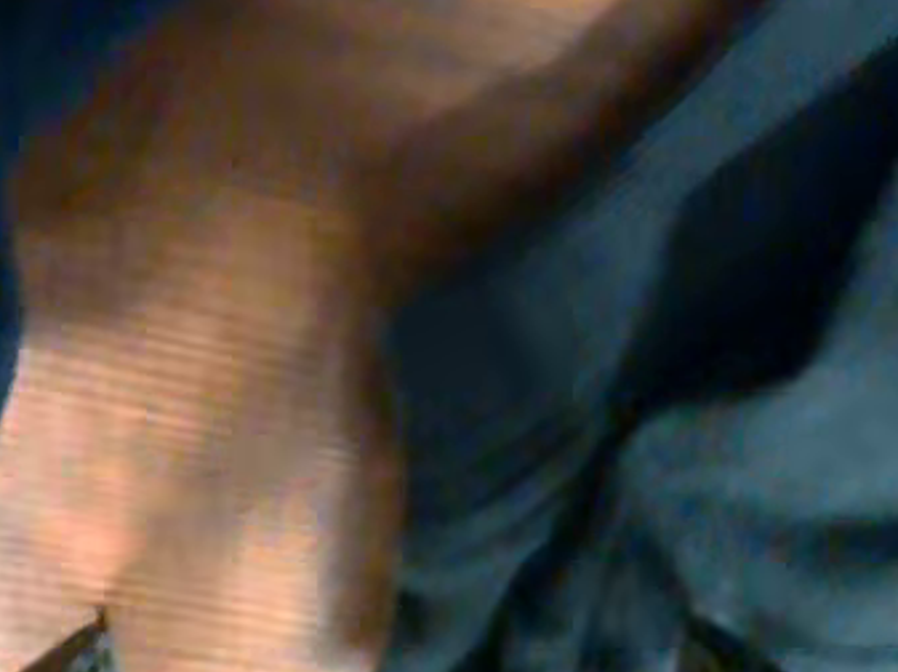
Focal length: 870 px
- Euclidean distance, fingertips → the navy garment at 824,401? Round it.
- From the end effector fingertips to the navy garment at 824,401 it is 5 cm.
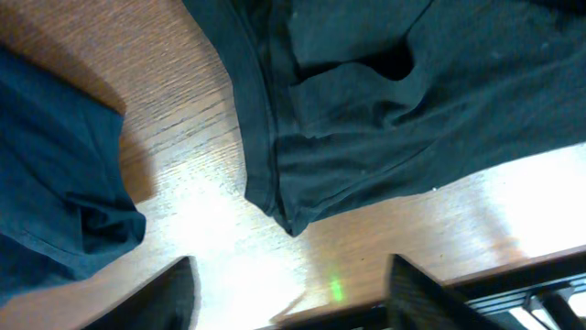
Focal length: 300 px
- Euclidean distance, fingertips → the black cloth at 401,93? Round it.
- From the end effector fingertips to the black cloth at 401,93 it is 12 cm.
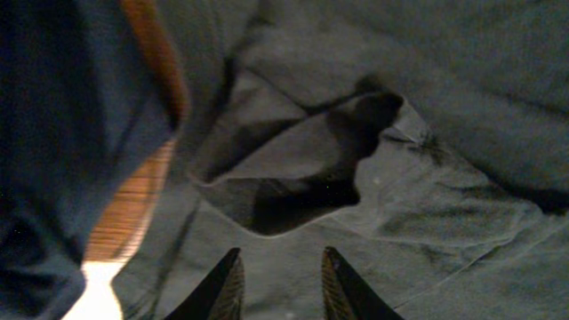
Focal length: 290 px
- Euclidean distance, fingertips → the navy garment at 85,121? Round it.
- From the end effector fingertips to the navy garment at 85,121 it is 9 cm.
